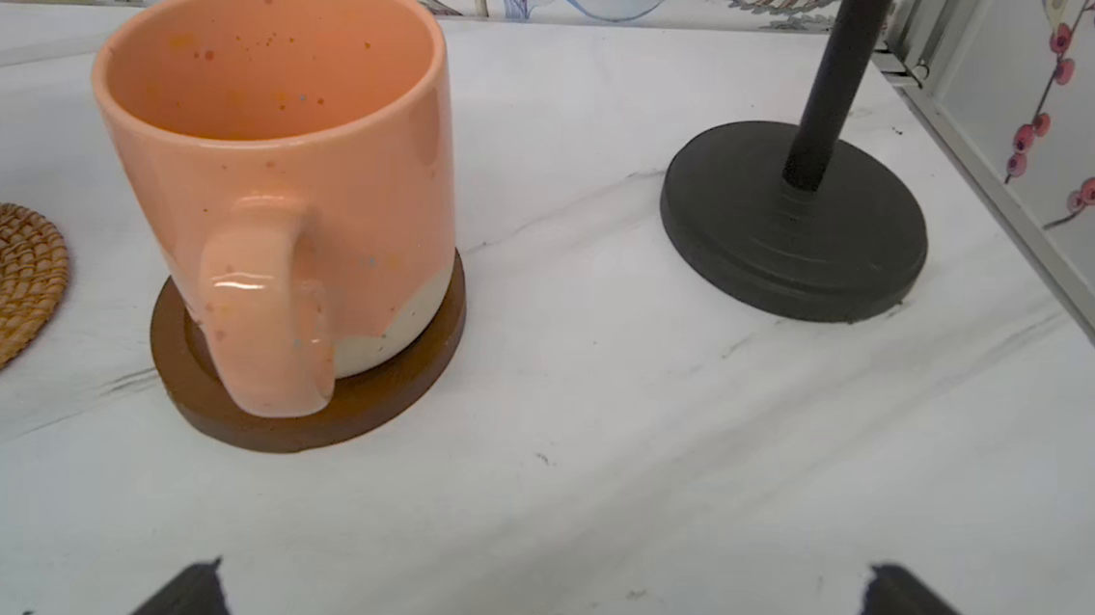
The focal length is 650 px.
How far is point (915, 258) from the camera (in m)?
0.260
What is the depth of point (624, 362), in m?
0.234
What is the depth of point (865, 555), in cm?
19.1
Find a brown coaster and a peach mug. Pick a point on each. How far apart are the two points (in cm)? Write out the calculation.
Brown coaster: at (19, 259), depth ≈ 24.6 cm
Peach mug: at (270, 87), depth ≈ 21.8 cm
Difference in the image plane ≈ 12.0 cm
Depth difference = 24.6 - 21.8 = 2.8 cm
Total distance = √(difference in the image plane² + depth difference²) = √(12.0² + 2.8²) = 12.3 cm
